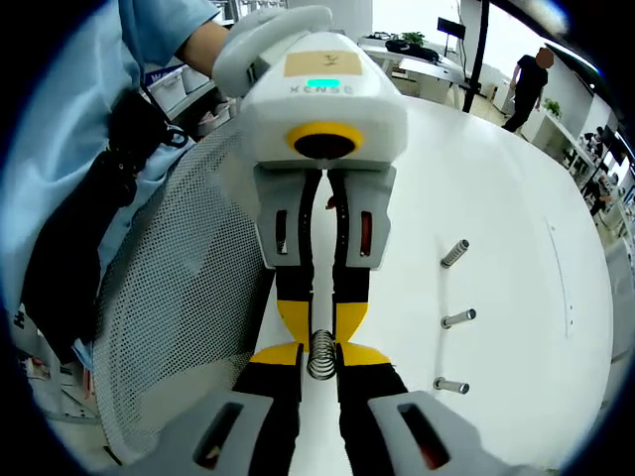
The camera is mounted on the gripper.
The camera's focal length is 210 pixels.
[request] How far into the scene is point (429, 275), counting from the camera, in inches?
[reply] 9.7 inches
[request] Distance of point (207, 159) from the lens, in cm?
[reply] 20.8 centimeters
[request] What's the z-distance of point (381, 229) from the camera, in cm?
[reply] 11.9 centimeters
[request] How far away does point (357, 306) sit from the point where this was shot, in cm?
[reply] 12.5 centimeters
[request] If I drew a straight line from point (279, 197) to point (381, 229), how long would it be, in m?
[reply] 0.062 meters
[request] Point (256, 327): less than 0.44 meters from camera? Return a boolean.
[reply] True
